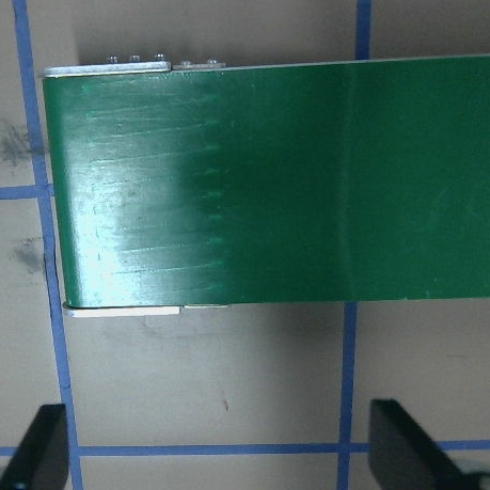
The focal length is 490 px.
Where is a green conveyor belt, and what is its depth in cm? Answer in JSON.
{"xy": [337, 180], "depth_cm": 31.4}
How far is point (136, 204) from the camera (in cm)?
32.1
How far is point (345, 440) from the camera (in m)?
0.432
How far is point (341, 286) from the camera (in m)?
0.329
